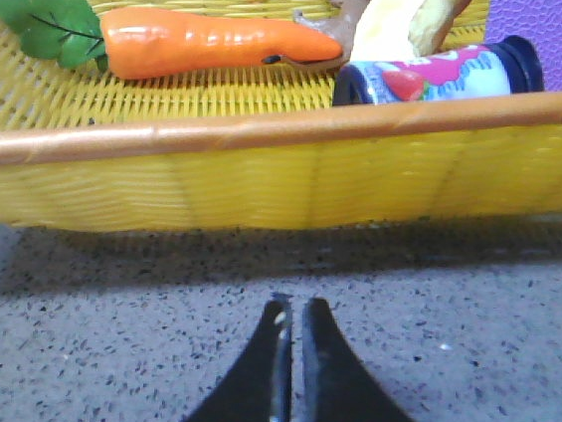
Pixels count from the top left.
1. The yellow basket at 266,177 and pixel 121,45: which one is nearer to the camera?
The yellow basket at 266,177.
2. What is the depth separation between pixel 195,145 and pixel 260,27, the farther of the two?
15.7 centimeters.
3. Find the real distance, not the image one, between the yellow basket at 266,177 and the carrot at 216,42.
16.8 centimeters.
4. For this image, determine the depth of the carrot at 216,42.
29.0 centimeters.
5. What's the z-distance of pixel 522,184 from the camera?
16.4 centimeters.
6. How far is pixel 385,341 from me, looking through this camera?
15.9 centimeters.
7. Estimate how far from the lens pixel 103,336 is.
16.4 centimeters.
